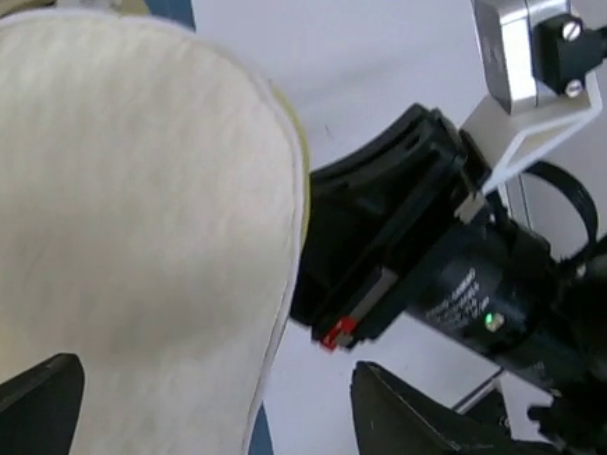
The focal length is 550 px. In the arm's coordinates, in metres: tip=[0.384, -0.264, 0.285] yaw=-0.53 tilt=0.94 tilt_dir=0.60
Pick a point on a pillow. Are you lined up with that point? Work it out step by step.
Pillow: at (109, 248)
Going straight down, the gripper lands at: (144, 346)
Error right in the picture ≈ -0.012 m
Error up in the picture ≈ 0.035 m
Picture right, in the arm's axes = (cos(yaw), sin(yaw)) = (cos(-0.53), sin(-0.53)) = (0.863, -0.506)
Picture up, in the arm's axes = (-sin(yaw), cos(yaw)) = (0.506, 0.863)
Move = error right · picture right + error up · picture up = -0.012 · (0.863, -0.506) + 0.035 · (0.506, 0.863) = (0.007, 0.036) m
New position = tip + move = (0.384, -0.264) + (0.007, 0.036) = (0.391, -0.228) m
Length of the move = √(0.007² + 0.036²) = 0.037 m
Lined up (within 0.02 m)? 0.037 ≥ 0.02, so no
